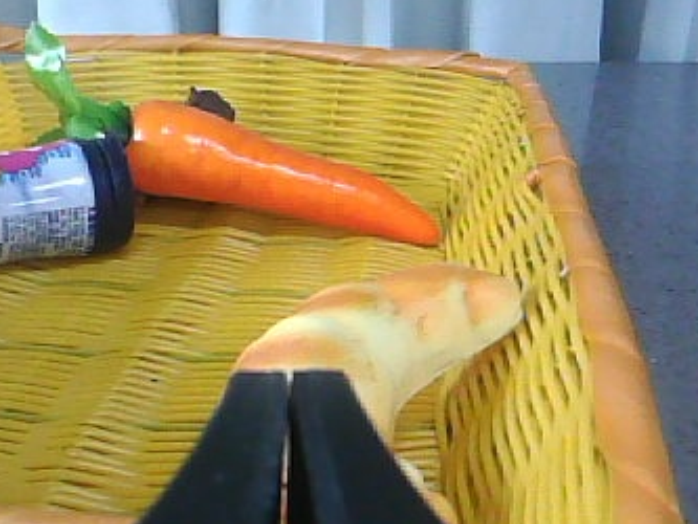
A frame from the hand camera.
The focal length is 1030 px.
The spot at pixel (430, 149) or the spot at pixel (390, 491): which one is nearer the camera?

the spot at pixel (390, 491)

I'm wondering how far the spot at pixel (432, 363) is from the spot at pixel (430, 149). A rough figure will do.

9 inches

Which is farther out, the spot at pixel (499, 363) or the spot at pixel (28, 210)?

the spot at pixel (28, 210)

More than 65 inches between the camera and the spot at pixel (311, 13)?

no

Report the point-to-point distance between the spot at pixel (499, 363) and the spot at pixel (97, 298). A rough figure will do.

7 inches

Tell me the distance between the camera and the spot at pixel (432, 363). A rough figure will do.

12 inches

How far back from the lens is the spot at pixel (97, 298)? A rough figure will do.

15 inches

